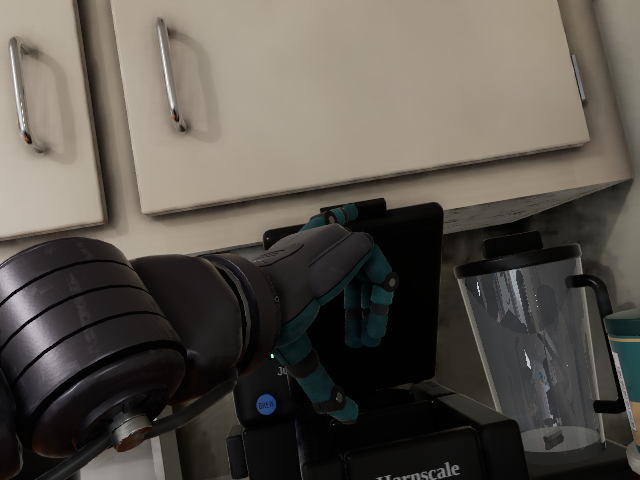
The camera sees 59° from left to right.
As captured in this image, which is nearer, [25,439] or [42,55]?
[25,439]

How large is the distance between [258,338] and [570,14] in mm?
545

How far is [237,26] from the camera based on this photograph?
1.867 feet

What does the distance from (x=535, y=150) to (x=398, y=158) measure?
0.470 ft

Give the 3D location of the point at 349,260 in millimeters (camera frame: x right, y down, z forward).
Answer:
(17, 12, 333)

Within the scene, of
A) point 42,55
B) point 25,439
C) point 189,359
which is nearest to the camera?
point 25,439

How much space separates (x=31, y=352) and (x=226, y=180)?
1.197 feet

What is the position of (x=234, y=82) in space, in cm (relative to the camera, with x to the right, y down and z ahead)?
(-8.5, -15.7, 56.2)

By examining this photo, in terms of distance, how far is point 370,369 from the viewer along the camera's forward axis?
0.622m

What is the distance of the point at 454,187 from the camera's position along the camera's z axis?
586mm

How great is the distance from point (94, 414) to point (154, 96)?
0.417 m

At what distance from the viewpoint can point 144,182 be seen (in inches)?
21.42

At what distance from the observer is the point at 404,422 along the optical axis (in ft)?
1.776

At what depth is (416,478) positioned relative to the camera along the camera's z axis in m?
0.417

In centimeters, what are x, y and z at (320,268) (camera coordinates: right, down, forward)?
(0.0, 1.6, 32.0)

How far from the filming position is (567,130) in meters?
0.580

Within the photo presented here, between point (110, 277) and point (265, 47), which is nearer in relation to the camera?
point (110, 277)

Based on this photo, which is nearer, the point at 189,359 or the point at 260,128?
the point at 189,359

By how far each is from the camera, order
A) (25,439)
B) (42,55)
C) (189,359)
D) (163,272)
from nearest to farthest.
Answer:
(25,439) < (189,359) < (163,272) < (42,55)

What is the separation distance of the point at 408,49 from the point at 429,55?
0.89 inches

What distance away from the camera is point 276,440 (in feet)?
2.194

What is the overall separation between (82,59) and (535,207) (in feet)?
1.843

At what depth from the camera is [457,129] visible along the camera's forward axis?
0.572 m
